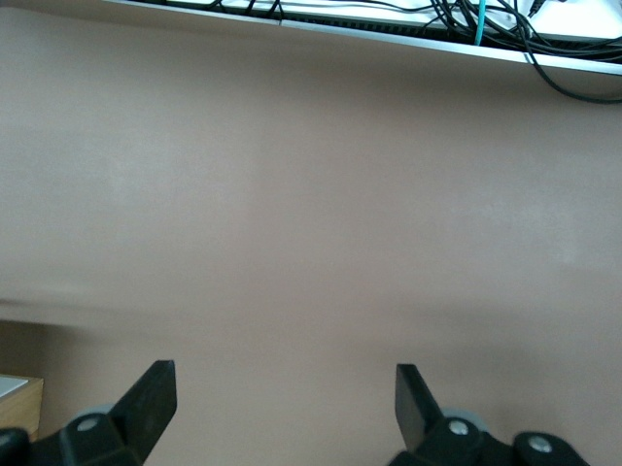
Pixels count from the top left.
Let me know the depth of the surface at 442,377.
~555 mm
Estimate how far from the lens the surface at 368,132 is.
~548 mm
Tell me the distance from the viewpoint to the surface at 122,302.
~546 mm
